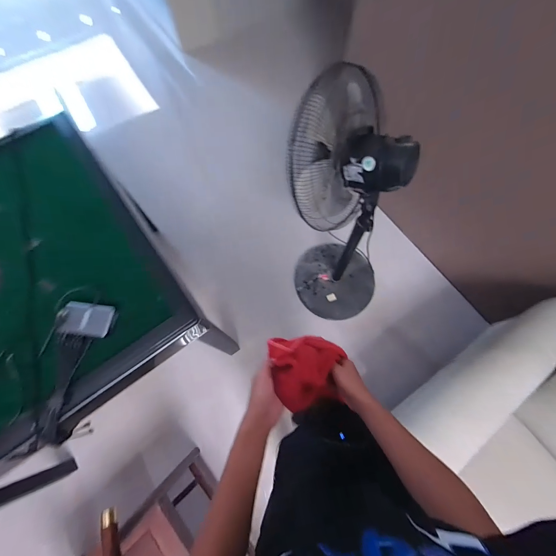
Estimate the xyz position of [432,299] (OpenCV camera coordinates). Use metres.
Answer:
(0.853, 0.117, 1.488)

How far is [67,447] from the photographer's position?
1.21m

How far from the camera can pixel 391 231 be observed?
1608 millimetres

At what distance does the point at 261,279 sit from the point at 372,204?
3.026ft

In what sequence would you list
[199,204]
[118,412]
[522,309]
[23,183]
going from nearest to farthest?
[23,183] < [522,309] < [118,412] < [199,204]

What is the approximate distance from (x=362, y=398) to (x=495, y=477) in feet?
3.14

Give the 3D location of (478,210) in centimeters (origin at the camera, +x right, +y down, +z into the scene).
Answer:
(90.1, -30.4, 121.1)

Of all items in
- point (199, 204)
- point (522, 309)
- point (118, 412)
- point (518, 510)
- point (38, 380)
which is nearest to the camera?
point (38, 380)

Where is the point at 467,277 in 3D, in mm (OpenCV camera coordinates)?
(981, -1, 1399)

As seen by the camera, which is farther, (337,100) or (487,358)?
(487,358)

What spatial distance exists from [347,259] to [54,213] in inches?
42.02

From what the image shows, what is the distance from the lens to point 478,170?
1.20 m

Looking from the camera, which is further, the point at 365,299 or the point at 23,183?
the point at 365,299

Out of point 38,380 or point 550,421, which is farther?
point 550,421

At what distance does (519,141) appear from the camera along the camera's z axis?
1.01 meters

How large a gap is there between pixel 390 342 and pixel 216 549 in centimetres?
144.0

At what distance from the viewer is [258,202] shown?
2.07 m

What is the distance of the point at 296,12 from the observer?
176.2 centimetres

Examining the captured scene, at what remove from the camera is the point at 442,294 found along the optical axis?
1468 millimetres

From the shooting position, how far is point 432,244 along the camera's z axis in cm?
154.5

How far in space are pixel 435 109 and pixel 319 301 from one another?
1.12m

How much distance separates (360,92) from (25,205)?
3.456ft

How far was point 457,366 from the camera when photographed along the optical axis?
1123 mm
